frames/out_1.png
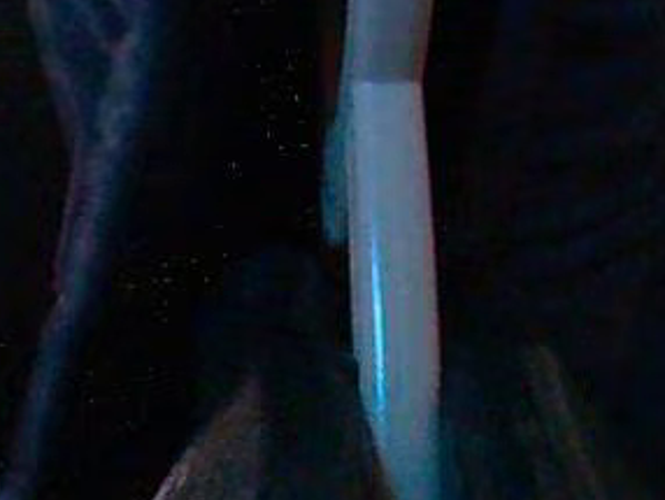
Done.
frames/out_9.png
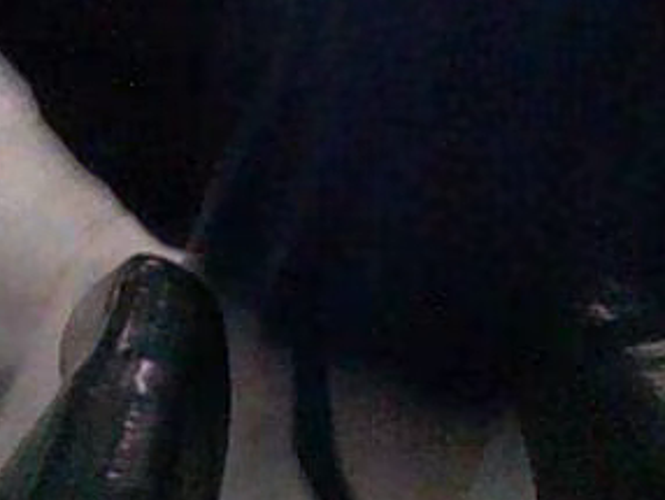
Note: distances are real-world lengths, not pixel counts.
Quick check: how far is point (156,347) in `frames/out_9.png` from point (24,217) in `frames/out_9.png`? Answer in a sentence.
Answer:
It's about 90.6 cm.
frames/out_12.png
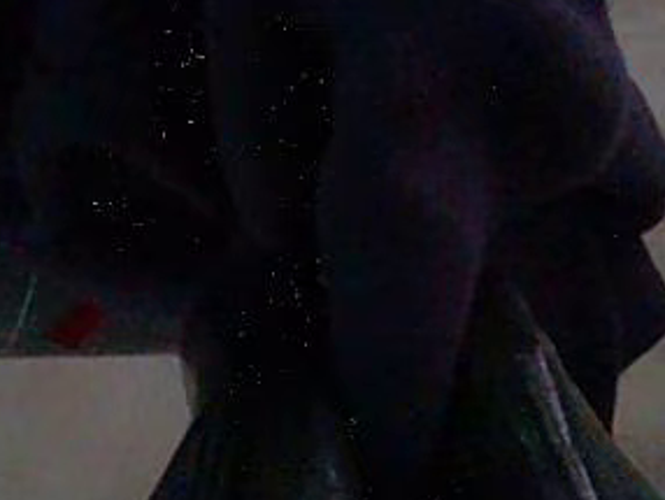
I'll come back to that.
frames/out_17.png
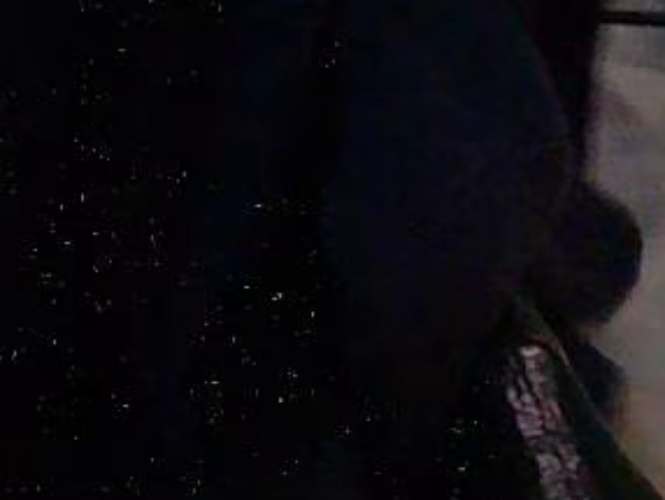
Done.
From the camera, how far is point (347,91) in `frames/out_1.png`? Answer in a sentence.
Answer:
The depth is 8.4 cm.
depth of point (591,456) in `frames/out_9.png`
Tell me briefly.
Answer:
About 7.4 cm.
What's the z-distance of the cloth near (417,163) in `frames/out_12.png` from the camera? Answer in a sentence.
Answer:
Its depth is about 6.8 cm.
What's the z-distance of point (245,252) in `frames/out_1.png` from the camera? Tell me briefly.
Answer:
Approximately 9.7 cm.
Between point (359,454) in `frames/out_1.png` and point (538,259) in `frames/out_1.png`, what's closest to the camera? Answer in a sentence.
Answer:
Point (359,454) in `frames/out_1.png` is nearer the lens.
